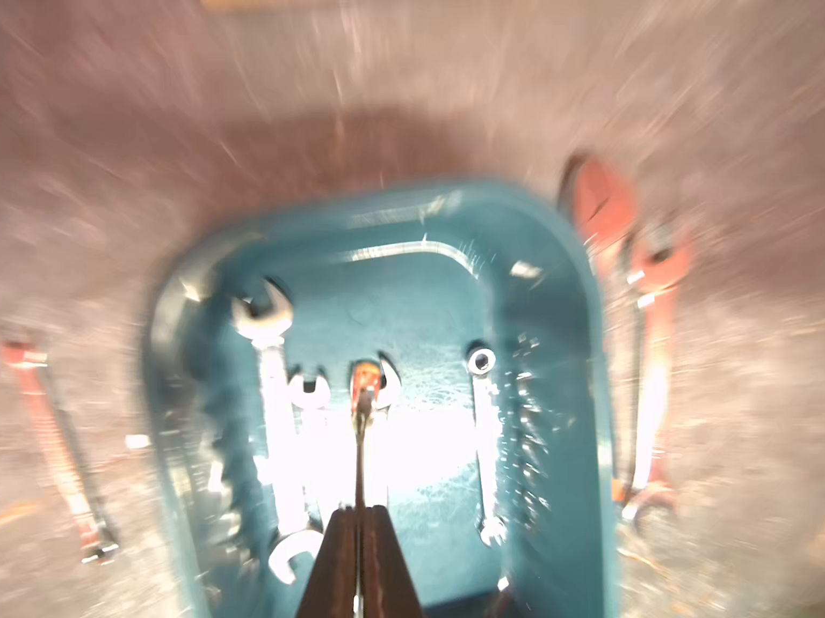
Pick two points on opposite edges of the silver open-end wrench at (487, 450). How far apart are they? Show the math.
Actual size ≈ 11.1 cm
Opposite edges: (481, 347), (494, 543)
Size in the image = √((494 − 481)² + (543 − 347)²) = 196 px
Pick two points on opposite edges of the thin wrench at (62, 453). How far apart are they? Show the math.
Actual size ≈ 11.8 cm
Opposite edges: (19, 342), (105, 563)
Size in the image = √((105 − 19)² + (563 − 342)²) = 237 px
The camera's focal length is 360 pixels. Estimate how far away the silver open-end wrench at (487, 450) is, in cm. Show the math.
Distance = focal length × actual size / size in the image = 360 × 11.1 / 196 = 20.4 cm
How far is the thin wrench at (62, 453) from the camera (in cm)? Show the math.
Distance = focal length × actual size / size in the image = 360 × 11.8 / 237 = 17.9 cm
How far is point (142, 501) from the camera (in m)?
0.19
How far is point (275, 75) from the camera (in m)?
0.17
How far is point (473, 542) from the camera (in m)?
0.21
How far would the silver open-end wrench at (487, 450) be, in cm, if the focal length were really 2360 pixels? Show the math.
Distance = focal length × actual size / size in the image = 2360 × 11.1 / 196 = 133.7 cm
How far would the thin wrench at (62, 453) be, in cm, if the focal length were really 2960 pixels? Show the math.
Distance = focal length × actual size / size in the image = 2960 × 11.8 / 237 = 147.4 cm
